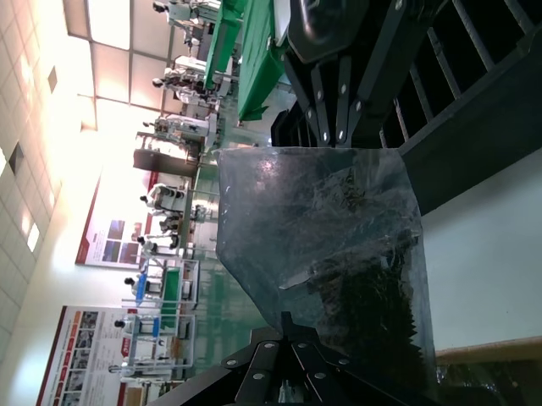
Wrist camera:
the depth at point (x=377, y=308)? 0.19 m
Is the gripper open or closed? The gripper appears to be closed on the item it is holding.
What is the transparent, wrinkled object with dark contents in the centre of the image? A clear plastic bag
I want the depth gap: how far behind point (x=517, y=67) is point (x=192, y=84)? 5.72 m
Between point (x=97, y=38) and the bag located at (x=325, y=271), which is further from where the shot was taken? point (x=97, y=38)
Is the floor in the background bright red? No, it is green.
